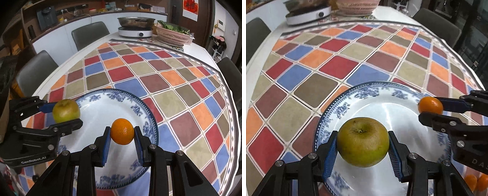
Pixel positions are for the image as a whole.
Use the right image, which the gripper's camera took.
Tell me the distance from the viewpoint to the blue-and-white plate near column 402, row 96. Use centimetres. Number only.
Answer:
20.6
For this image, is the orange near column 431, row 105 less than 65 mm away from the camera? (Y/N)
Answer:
N
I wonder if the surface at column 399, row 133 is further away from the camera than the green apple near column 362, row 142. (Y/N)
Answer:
Y
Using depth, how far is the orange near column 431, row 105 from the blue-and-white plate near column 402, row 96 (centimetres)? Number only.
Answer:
7.5
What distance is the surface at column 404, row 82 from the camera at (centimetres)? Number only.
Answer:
24.1
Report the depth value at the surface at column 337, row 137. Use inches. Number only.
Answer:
3.8
